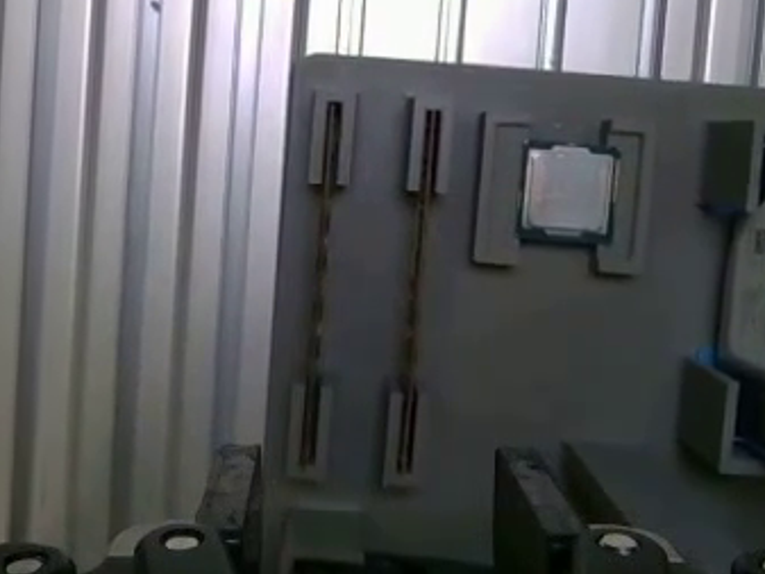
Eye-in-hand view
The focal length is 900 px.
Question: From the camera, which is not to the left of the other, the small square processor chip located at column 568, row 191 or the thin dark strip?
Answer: The small square processor chip

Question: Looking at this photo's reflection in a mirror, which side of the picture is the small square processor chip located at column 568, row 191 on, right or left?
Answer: Left

